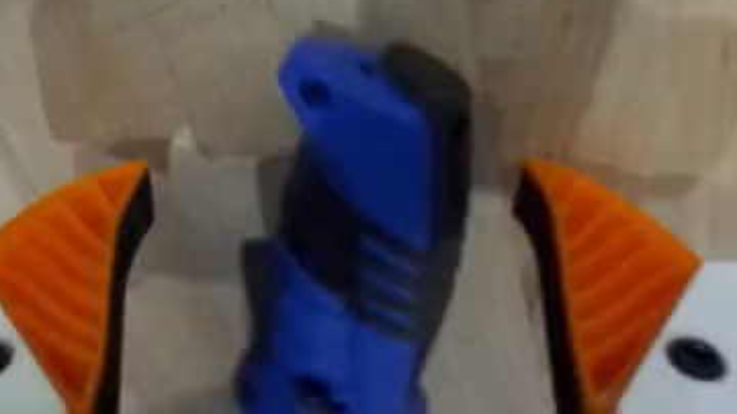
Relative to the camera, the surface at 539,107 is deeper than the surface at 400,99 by 3.6 cm.
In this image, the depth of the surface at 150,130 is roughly 21.9 cm.
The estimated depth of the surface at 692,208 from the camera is 24.3 cm.
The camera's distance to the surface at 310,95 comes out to 18.9 cm.
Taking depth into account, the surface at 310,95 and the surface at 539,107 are 7.1 cm apart.
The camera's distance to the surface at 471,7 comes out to 20.1 cm.
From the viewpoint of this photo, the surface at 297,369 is 21.3 cm away.
